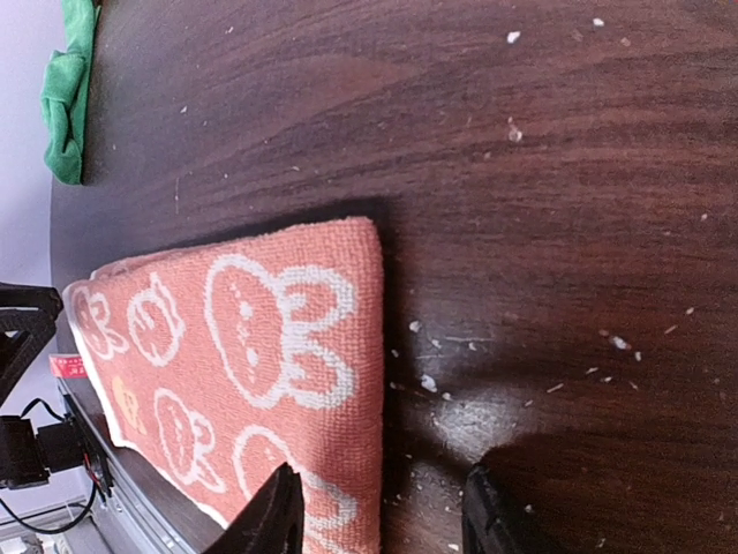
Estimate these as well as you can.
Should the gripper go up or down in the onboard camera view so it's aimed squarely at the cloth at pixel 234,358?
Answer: up
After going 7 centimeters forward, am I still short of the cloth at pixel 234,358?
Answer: no
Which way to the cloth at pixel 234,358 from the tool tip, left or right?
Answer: left
